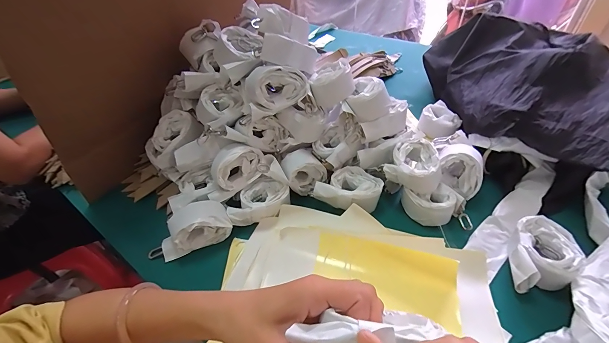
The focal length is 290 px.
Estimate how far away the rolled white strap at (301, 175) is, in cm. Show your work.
Opposite edges: (285, 155), (312, 190)
Real size ≈ 8.4 cm
Apparent size = √((312 − 285)² + (190 − 155)²) = 44 px
Depth = focal length × real size / apparent size = 290 × 8.4 / 44 = 55.4 cm
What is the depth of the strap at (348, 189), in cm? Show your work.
Opposite edges: (316, 182), (377, 205)
Real size ≈ 11.8 cm
Apparent size = √((377 − 316)² + (205 − 182)²) = 65 px
Depth = focal length × real size / apparent size = 290 × 11.8 / 65 = 52.6 cm
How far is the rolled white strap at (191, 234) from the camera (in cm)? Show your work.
Opposite edges: (150, 252), (230, 221)
Real size ≈ 14.0 cm
Apparent size = √((230 − 150)² + (252 − 221)²) = 86 px
Depth = focal length × real size / apparent size = 290 × 14.0 / 86 = 47.2 cm
